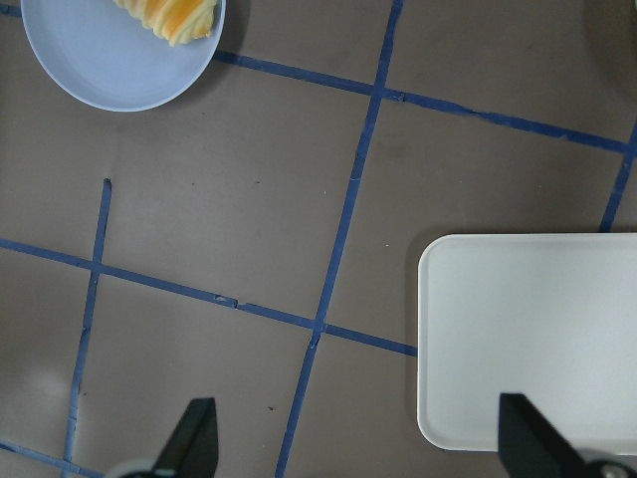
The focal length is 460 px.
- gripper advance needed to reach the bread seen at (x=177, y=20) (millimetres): 272
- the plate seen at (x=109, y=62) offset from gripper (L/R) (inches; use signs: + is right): -8.7
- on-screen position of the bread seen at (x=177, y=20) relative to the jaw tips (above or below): above
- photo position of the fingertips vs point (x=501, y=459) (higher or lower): higher
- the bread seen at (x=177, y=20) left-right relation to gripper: left
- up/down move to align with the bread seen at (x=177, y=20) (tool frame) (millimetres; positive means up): 221
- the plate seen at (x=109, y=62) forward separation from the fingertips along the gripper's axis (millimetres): 317
